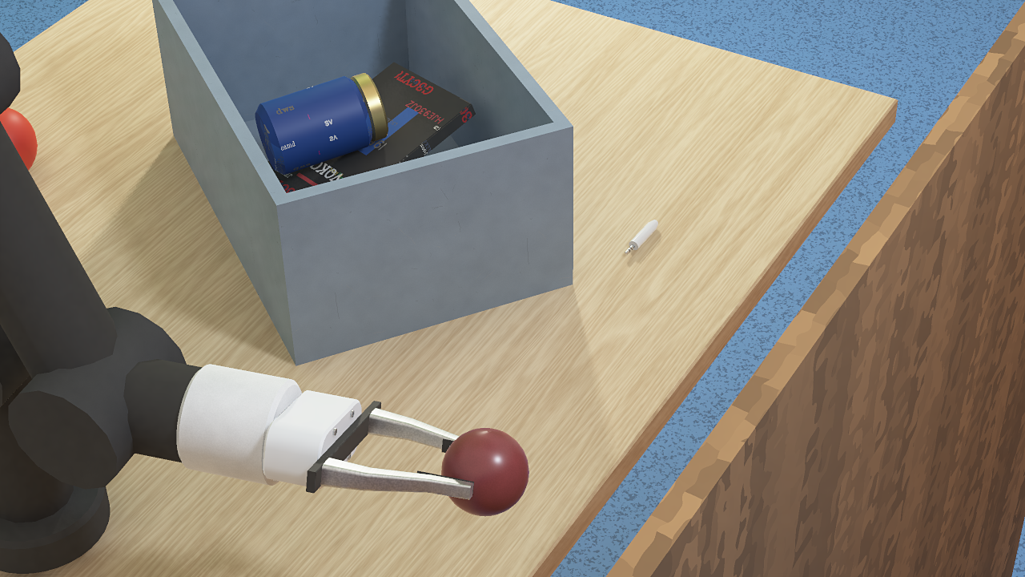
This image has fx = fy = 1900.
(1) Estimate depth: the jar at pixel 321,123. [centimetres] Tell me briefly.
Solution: It's roughly 166 cm from the lens.
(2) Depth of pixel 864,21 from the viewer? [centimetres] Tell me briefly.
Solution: Roughly 337 cm from the viewpoint.
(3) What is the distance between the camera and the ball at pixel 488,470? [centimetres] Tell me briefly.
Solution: Around 120 cm.
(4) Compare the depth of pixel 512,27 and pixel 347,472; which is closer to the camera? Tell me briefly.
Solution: Should be pixel 347,472.
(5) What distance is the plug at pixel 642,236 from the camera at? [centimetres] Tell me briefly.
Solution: Somewhere near 173 cm.
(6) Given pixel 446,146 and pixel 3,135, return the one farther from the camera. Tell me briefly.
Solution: It's pixel 446,146.
